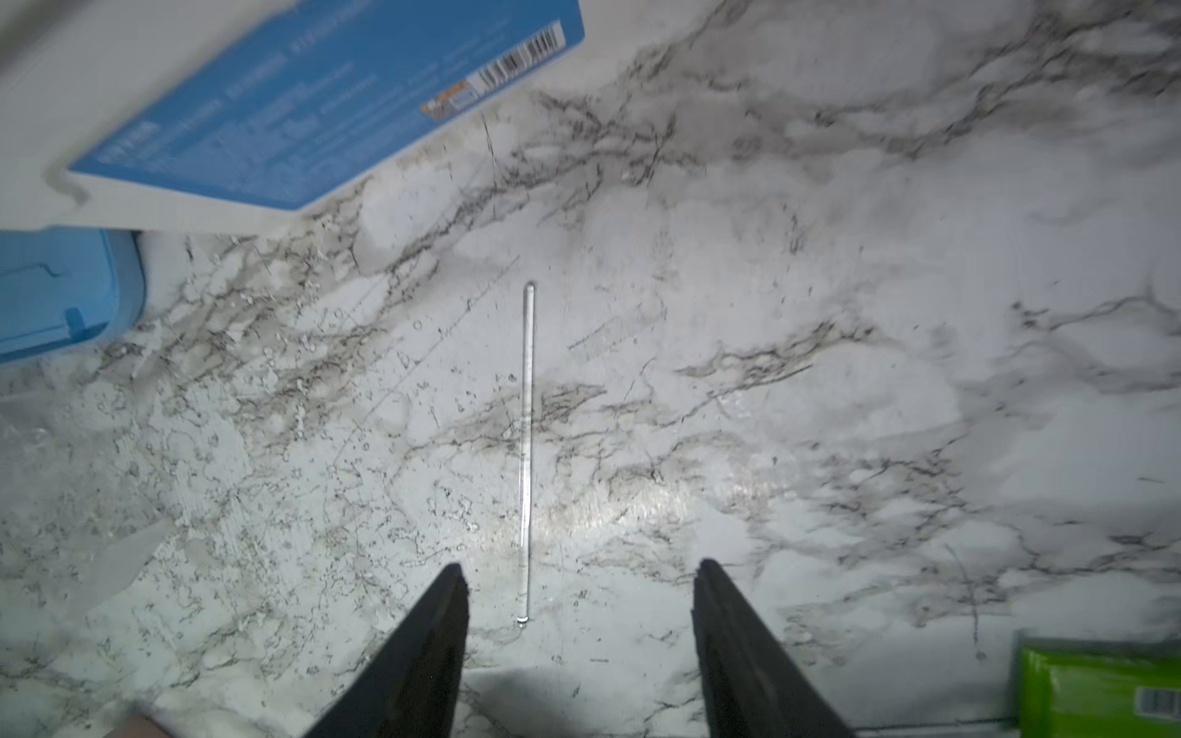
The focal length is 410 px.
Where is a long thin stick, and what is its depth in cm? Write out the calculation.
Pixel: (531, 288)
Opposite edges: (522, 626), (530, 282)
Size in pixels = √((530 − 522)² + (626 − 282)²) = 344 px
Real size ≈ 20.2 cm
Distance from the camera = focal length × real size / size in pixels = 410 × 20.2 / 344 = 24.1 cm
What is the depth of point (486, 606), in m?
0.266
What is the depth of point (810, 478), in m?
0.223
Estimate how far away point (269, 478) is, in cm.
28.3
